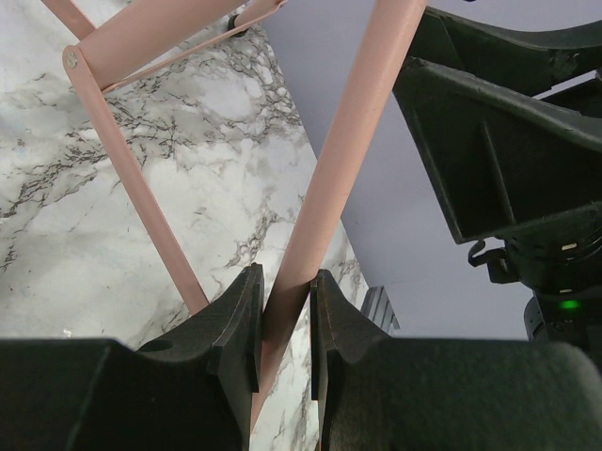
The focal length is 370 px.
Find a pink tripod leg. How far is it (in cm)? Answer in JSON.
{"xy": [393, 23], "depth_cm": 9.9}
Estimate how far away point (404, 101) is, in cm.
12.7
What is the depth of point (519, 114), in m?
0.126
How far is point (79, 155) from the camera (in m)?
0.211
